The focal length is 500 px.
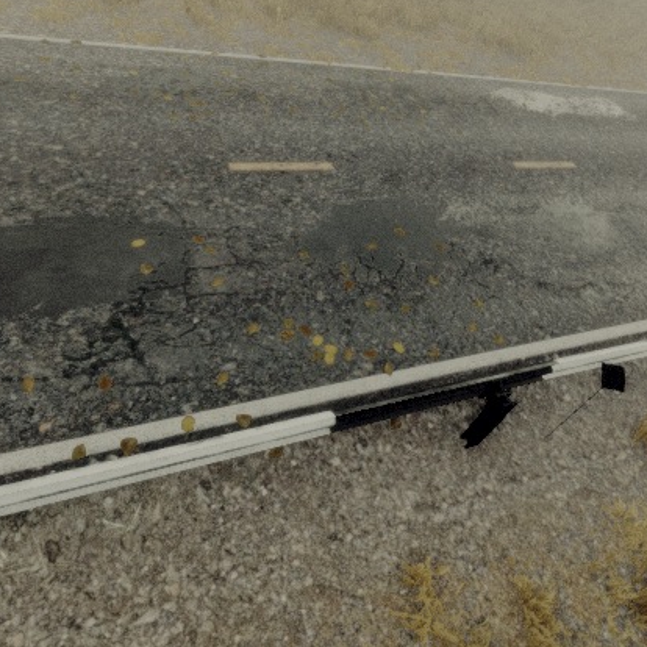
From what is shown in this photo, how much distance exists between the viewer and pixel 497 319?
6233 mm

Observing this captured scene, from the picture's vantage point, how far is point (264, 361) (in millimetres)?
5182

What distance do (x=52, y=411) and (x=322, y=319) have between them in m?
2.69

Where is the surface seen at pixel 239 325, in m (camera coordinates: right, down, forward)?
(-0.86, 0.02, 5.37)

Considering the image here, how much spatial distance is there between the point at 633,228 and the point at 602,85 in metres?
7.10

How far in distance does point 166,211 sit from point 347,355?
9.28ft

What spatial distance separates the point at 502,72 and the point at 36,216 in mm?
11217

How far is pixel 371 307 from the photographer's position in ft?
19.3

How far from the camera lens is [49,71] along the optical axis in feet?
25.0

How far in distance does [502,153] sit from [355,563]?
24.6 ft

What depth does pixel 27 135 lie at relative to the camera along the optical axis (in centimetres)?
652

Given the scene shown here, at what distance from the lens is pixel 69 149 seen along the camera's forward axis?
21.3ft

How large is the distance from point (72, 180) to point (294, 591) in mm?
5145

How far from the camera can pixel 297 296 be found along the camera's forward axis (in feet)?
18.9

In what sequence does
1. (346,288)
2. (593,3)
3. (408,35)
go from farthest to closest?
(593,3) > (408,35) > (346,288)

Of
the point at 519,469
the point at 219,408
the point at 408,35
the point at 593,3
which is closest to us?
the point at 219,408

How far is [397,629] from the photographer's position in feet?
13.3

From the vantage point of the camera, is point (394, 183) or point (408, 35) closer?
point (394, 183)

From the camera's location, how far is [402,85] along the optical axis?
9.97 m

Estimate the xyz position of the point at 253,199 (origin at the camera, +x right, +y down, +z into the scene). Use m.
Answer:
(-0.89, -1.64, 6.62)

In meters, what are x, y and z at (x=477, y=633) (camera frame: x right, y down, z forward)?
(1.26, 2.51, 4.05)

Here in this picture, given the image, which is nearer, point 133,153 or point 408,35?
point 133,153
